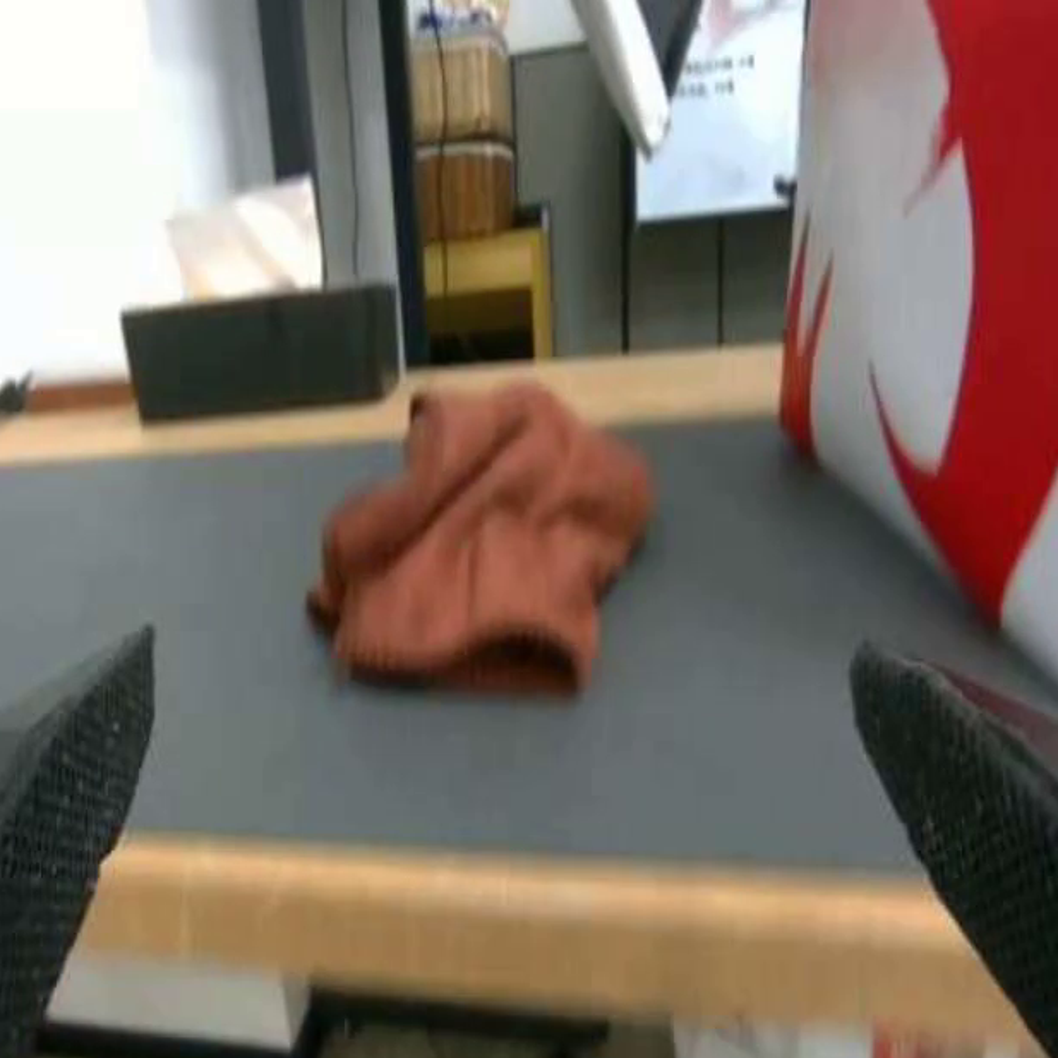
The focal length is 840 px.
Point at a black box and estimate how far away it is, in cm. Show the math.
Location: (292, 348)
Opposite edges: (129, 367), (397, 339)
Size in pixels = √((397 − 129)² + (367 − 339)²) = 269 px
True size ≈ 23.9 cm
Depth = focal length × true size / size in pixels = 840 × 23.9 / 269 = 74.6 cm
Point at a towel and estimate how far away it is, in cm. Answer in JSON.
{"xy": [468, 568], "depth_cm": 28.7}
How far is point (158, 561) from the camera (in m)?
0.420
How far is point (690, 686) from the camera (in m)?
0.262
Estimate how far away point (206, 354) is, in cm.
72.8
